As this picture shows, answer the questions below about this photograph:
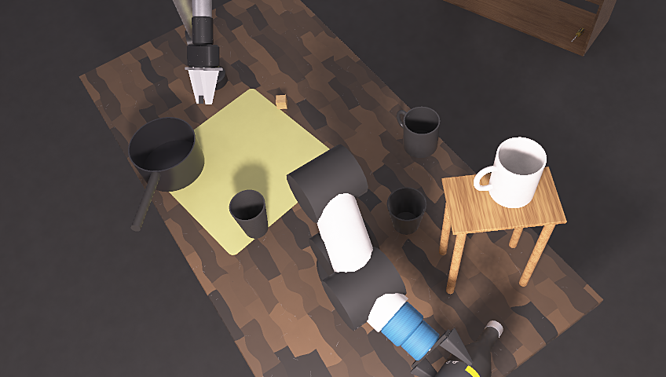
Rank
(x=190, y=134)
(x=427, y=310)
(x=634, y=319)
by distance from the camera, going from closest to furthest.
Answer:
(x=427, y=310), (x=190, y=134), (x=634, y=319)

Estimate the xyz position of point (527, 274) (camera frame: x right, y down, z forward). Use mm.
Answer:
(407, 180, 1227)

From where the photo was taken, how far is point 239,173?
1507 mm

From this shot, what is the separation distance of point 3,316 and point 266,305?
1228mm

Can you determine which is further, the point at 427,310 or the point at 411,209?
the point at 411,209

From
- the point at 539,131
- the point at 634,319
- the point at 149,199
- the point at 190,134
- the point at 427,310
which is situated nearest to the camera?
the point at 427,310

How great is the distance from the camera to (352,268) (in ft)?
3.323

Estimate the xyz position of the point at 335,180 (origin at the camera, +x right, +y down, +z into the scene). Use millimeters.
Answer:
(5, -15, 1032)

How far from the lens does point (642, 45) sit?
7.935ft

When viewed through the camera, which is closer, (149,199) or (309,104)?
(149,199)

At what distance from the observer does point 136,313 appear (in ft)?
6.497

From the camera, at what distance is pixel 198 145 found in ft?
4.863

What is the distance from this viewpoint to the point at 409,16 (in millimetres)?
2632

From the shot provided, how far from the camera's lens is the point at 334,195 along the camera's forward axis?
1.035 m

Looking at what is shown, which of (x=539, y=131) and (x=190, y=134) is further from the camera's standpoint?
(x=539, y=131)

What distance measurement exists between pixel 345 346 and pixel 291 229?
1.031 feet

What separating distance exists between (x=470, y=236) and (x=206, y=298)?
1.013 meters

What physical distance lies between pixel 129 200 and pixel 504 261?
1.483 meters

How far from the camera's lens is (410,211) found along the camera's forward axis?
4.577 feet

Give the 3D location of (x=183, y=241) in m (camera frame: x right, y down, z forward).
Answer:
(-0.361, 0.128, 1.415)

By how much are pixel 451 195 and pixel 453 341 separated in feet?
0.874

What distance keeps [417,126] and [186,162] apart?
590 millimetres

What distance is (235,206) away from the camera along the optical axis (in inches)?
53.24
